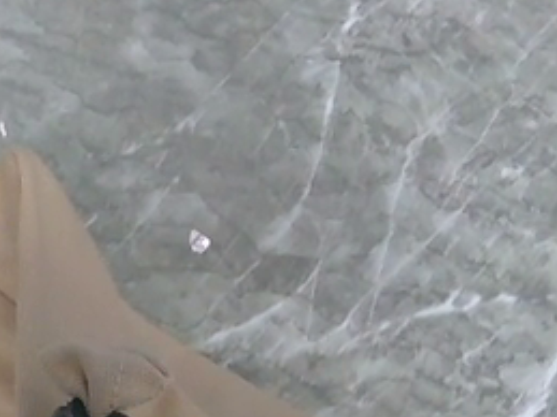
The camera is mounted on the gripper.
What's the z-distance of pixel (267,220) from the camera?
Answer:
27.4 cm.
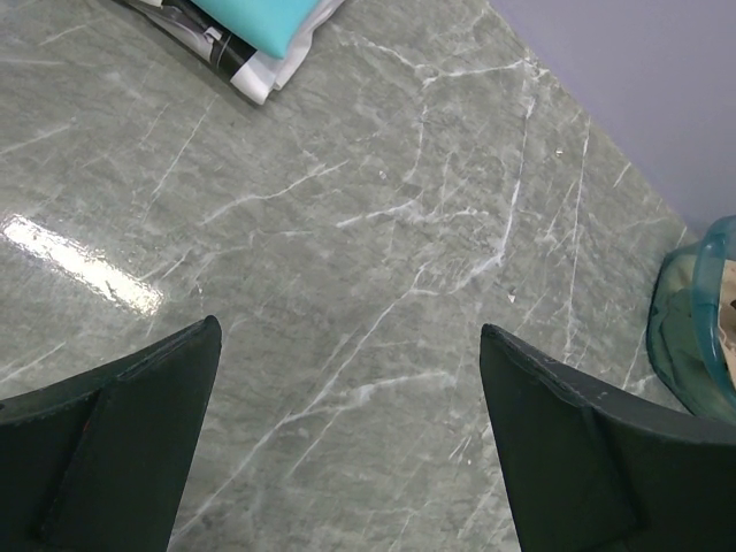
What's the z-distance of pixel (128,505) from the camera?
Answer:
9.4 cm.
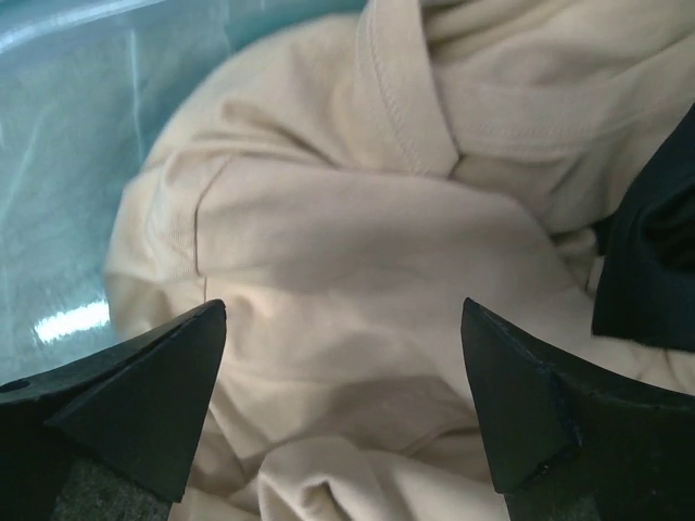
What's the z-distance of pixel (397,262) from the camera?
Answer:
16.9 cm.
